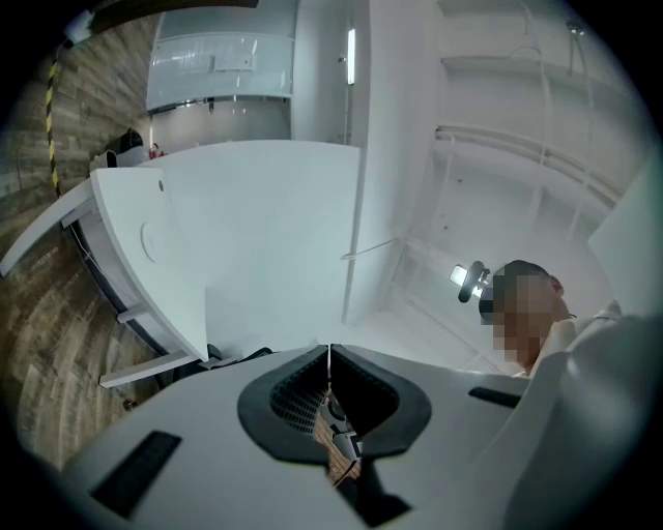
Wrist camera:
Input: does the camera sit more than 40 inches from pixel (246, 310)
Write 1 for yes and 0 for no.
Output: 1
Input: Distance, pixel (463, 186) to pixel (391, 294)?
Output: 208.3 centimeters
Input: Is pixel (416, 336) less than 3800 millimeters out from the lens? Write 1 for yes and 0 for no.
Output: 1
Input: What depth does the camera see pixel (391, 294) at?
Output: 274.6 centimeters
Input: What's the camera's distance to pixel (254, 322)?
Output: 139.4 centimeters
